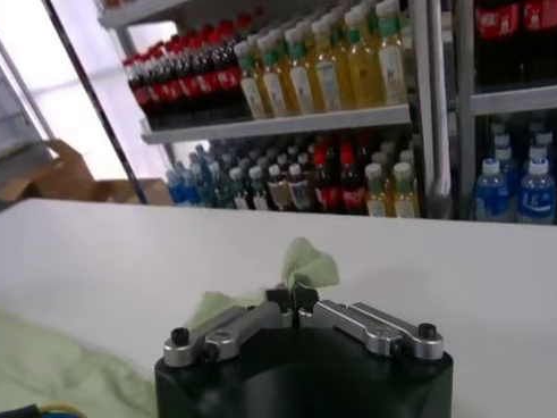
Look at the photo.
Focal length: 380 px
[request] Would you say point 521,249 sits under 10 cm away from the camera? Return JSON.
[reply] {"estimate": false}
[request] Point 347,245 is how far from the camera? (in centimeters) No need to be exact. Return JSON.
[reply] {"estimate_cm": 32}
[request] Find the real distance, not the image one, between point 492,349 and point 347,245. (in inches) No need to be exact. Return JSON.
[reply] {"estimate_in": 5}
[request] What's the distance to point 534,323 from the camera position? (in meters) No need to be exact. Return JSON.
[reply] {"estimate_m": 0.21}
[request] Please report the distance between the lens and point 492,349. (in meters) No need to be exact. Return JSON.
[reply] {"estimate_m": 0.20}
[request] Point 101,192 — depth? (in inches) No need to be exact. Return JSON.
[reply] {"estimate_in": 105}
